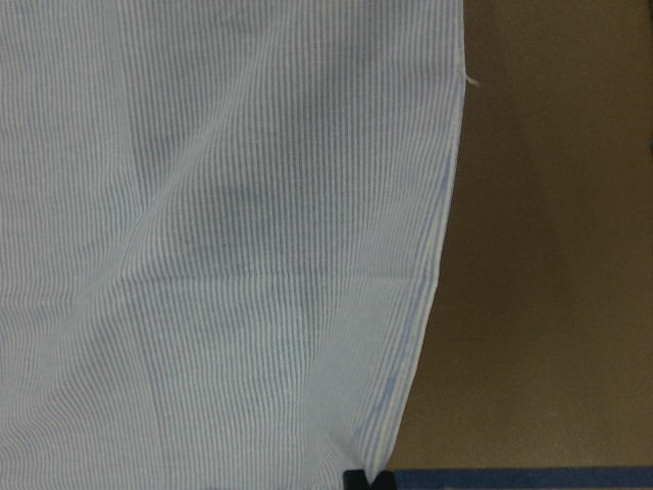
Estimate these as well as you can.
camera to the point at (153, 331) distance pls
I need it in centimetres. Looks like 21.9 centimetres.
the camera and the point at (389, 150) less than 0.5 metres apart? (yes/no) yes
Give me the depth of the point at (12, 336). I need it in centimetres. That's 23.4 centimetres.
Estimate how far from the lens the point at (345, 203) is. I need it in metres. I'd say 0.207 metres.
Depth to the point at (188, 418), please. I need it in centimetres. 22.6 centimetres.
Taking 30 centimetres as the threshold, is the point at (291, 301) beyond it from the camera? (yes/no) no
